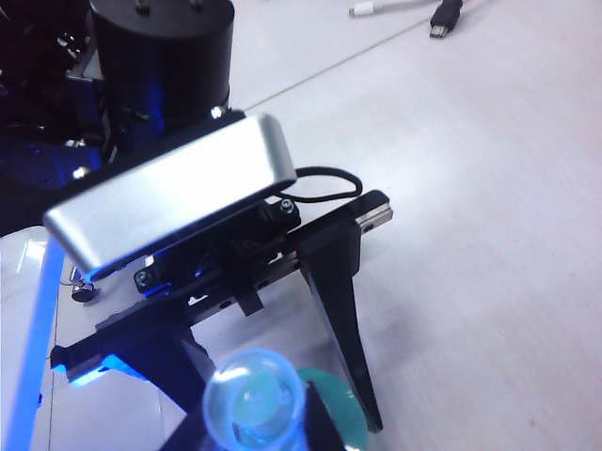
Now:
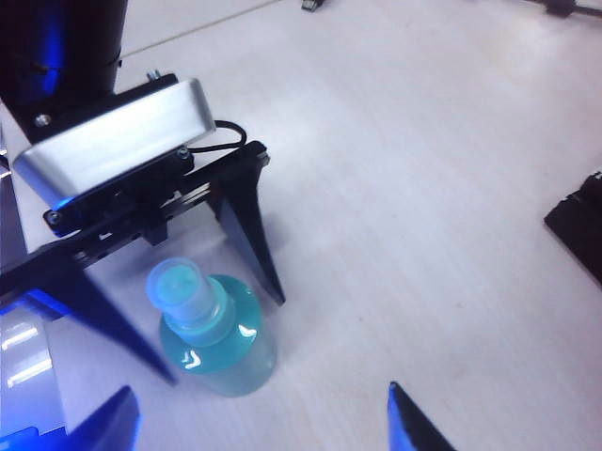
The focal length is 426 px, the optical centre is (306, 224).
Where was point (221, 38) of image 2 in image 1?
[342, 80]
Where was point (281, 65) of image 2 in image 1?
[408, 99]
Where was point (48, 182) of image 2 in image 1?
moved
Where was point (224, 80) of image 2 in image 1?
[345, 122]
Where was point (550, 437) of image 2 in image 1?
out of view
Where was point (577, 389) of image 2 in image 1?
out of view
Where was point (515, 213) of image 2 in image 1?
out of view
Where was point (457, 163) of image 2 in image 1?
out of view
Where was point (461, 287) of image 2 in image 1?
out of view
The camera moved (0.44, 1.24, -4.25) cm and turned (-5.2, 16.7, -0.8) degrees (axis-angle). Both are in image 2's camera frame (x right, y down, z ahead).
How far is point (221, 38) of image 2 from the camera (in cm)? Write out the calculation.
Same point in image 1: (342, 80)
Lens distortion: small
Corrected for the turn = (342, 80) rotated by (5.2, -16.7, 0.8) degrees = (218, 32)
Shift in y = 32 − 38 = -6 px, too small to triangulate
Depth ≈ 40.9 cm
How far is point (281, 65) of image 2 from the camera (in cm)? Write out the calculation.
Same point in image 1: (408, 99)
Lens distortion: small
Corrected for the turn = (408, 99) rotated by (5.2, -16.7, 0.8) degrees = (285, 60)
Shift in y = 60 − 65 = -5 px, too small to triangulate
Depth ≈ 38.8 cm
